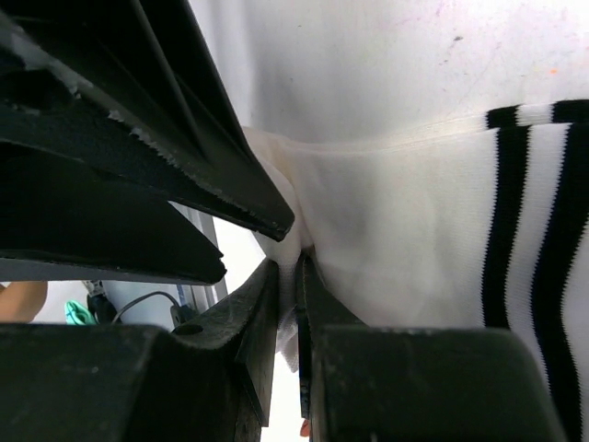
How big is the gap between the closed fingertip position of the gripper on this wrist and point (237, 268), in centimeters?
7.4

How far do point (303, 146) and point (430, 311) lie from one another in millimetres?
75

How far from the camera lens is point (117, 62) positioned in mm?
82

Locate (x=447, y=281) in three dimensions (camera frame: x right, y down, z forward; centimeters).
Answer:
(4.4, 1.9, 10.8)

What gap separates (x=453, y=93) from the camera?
9.1cm

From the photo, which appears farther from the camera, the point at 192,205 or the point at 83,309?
the point at 83,309

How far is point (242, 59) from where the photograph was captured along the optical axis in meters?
0.154

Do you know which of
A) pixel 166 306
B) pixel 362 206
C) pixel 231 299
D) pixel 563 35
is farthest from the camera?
pixel 166 306

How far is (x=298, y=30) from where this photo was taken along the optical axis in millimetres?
125

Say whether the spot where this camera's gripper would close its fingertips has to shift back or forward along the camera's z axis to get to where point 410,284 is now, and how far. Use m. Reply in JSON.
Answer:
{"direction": "back", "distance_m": 0.031}

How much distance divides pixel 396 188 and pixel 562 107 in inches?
1.87

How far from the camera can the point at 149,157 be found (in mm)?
75

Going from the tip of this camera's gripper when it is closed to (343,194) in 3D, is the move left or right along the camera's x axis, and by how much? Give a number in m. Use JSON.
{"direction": "right", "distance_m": 0.020}

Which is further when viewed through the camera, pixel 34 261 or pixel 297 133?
pixel 297 133

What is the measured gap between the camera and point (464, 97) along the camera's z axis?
8.9 cm

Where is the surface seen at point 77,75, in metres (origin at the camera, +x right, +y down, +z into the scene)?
(-0.036, -0.023, 0.058)

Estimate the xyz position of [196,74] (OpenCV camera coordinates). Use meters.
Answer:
(-0.031, -0.043, 0.106)

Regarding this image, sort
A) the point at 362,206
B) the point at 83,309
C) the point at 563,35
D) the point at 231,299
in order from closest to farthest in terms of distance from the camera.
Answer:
1. the point at 563,35
2. the point at 231,299
3. the point at 362,206
4. the point at 83,309

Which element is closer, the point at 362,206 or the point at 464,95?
the point at 464,95

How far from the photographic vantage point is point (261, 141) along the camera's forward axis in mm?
154

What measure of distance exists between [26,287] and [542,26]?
0.760m

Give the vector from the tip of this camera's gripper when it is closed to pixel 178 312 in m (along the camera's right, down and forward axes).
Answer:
(-0.099, 0.060, 0.154)

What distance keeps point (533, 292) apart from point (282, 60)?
0.112 metres

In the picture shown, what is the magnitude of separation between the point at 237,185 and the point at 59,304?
31.14 inches

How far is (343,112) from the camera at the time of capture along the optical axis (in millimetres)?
120

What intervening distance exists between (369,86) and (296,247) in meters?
0.067

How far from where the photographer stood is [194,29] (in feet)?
0.336
